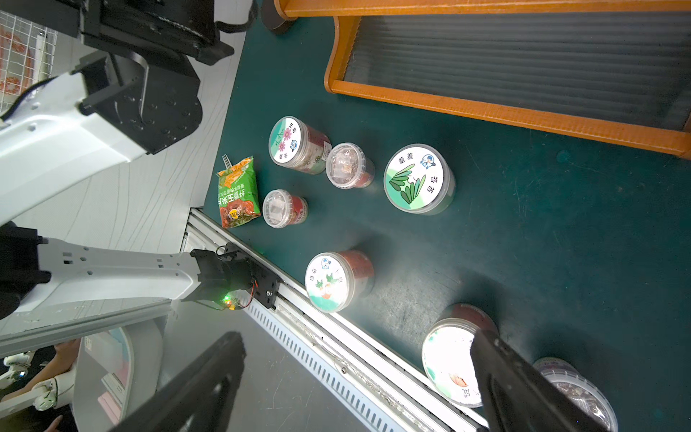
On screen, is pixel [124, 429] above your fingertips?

no

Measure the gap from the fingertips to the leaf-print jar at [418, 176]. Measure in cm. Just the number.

24.9

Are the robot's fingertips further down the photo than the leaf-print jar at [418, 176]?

yes

